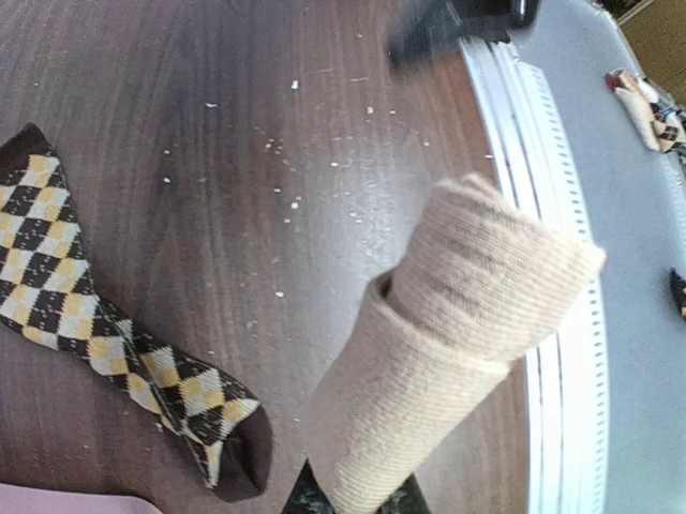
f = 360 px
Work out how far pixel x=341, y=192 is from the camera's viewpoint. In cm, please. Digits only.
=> 25.6
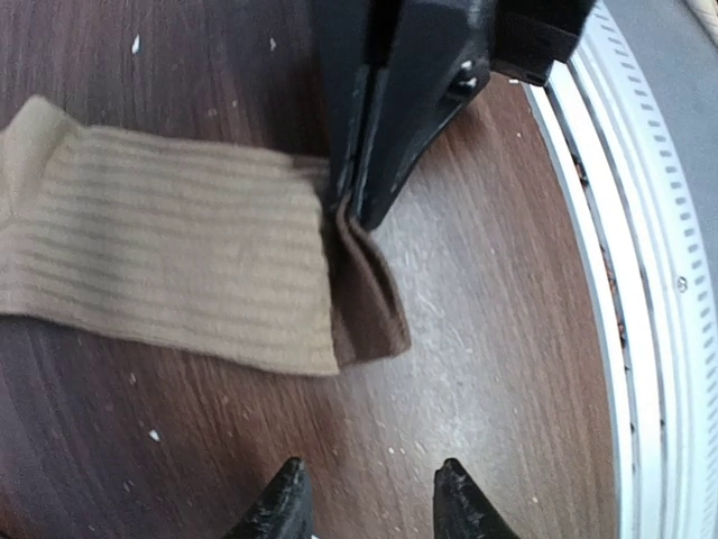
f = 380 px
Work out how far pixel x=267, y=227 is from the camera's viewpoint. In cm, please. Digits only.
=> 12.7
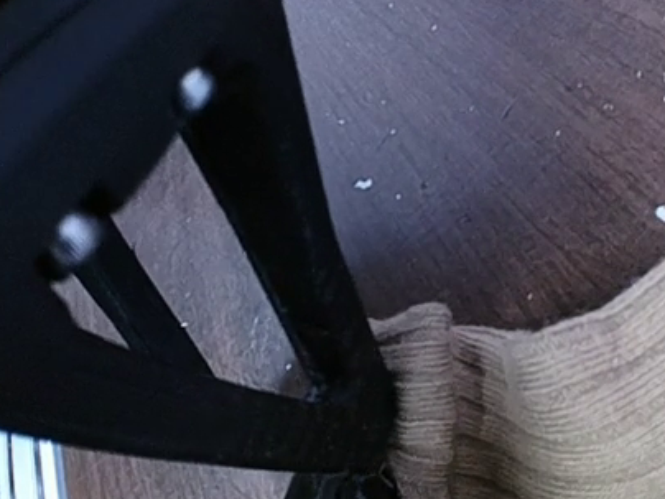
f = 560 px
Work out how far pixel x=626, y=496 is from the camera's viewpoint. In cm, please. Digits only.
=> 7.5
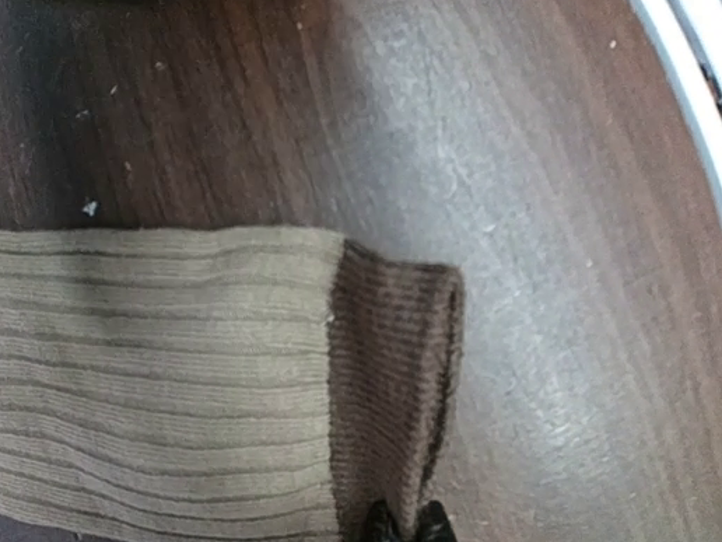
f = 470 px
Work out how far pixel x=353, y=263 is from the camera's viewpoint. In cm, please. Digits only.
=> 9.8
